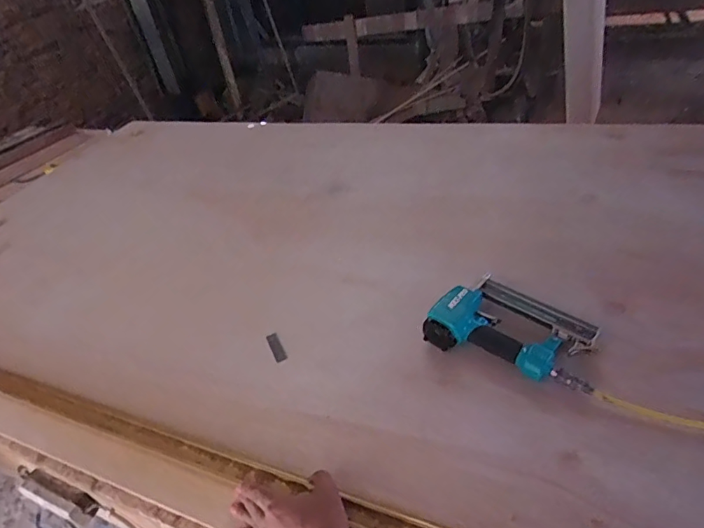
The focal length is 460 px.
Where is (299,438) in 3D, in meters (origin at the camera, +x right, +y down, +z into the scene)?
(-0.078, 0.259, 0.689)

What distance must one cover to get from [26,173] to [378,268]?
4.808 feet

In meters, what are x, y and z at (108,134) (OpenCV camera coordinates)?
(-0.811, -0.432, 1.542)

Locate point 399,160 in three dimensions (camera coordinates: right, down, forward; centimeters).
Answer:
(13.1, -28.4, 127.0)

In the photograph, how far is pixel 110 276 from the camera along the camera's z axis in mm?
1049

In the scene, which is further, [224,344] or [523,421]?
[224,344]

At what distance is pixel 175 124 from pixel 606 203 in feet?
4.392

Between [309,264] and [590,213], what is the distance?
0.623 m

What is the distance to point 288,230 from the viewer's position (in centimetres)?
104.3

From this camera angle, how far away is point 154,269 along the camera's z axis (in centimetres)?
103.4

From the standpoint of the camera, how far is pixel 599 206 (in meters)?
1.043

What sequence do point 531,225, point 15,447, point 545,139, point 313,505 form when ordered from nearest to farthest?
point 313,505, point 15,447, point 531,225, point 545,139

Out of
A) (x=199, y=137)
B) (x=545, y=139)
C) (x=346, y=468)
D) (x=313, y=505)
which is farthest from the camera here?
(x=199, y=137)

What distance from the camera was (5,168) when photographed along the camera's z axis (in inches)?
66.51

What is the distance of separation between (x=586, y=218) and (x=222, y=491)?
85.4 cm

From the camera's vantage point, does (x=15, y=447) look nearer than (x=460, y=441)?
No

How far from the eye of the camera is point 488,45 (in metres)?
2.530

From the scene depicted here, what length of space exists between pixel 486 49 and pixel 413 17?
0.496 metres

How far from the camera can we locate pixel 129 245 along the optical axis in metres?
1.141

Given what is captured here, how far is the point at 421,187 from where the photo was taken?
1173 millimetres

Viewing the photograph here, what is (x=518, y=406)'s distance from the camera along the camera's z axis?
0.661 metres

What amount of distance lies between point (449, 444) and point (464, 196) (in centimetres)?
66.6

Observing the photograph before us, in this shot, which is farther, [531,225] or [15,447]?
[531,225]
